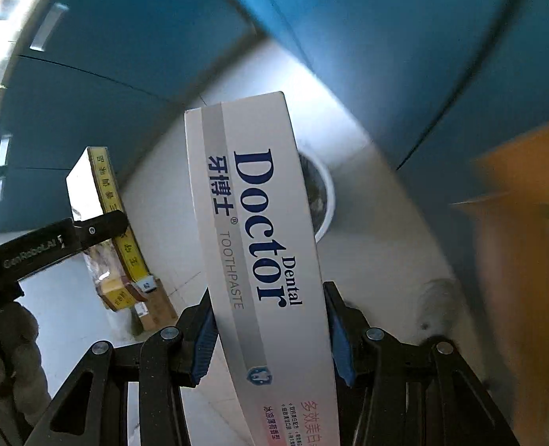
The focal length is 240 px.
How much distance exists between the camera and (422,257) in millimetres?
579

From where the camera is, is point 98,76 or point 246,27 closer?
point 98,76

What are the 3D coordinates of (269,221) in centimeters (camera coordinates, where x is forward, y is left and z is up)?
(9.3, 0.2, 0.1)

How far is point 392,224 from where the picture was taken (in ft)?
1.992

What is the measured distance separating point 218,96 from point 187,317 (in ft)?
2.856

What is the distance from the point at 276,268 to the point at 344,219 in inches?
23.51

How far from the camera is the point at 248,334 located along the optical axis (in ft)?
0.299

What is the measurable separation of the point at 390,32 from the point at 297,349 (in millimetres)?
258

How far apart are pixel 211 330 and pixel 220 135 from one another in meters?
0.077

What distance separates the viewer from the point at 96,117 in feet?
2.018

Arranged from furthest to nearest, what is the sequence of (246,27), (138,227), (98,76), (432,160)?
(138,227)
(246,27)
(98,76)
(432,160)

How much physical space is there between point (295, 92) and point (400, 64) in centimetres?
54.2

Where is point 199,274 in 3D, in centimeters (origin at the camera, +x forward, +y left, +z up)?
(86.5, 27.1, -18.8)

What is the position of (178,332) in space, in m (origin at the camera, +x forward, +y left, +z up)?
(0.075, 0.033, -0.037)

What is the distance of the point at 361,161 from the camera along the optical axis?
2.060ft

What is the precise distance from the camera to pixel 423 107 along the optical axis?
0.221m

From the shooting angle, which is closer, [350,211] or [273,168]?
[273,168]

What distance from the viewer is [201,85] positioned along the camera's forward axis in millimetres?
815

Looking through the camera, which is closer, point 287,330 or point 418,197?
point 287,330

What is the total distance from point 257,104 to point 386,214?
60.2 cm

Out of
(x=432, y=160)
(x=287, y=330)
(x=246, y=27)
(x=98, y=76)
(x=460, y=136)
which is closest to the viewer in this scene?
(x=287, y=330)

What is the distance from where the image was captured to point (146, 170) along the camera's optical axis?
3.121ft

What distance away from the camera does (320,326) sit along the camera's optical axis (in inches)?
3.56
